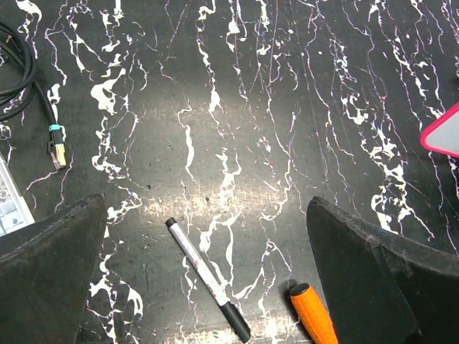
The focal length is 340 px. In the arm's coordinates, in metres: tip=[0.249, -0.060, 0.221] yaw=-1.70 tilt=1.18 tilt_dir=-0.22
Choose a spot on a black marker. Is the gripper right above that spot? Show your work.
Black marker: pixel (206, 278)
Spot straight below the gripper: (164, 236)
Offset right in the image ≈ 0.043 m
Offset up in the image ≈ -0.041 m
Image right, in the arm's axes = (cos(yaw), sin(yaw)) = (cos(-1.70), sin(-1.70)) = (-0.129, -0.992)
Image up, in the arm's axes = (-sin(yaw), cos(yaw)) = (0.992, -0.129)
Move = offset right × image right + offset up × image up = 0.043 × (-0.129, -0.992) + (-0.041) × (0.992, -0.129) = (-0.046, -0.037) m
Target = tip + move = (0.249, -0.060) + (-0.046, -0.037) = (0.203, -0.097) m
Length of the move = √((-0.046)² + (-0.037)²) = 0.059 m
Lined up (within 0.02 m)? 0.059 ≥ 0.02, so no
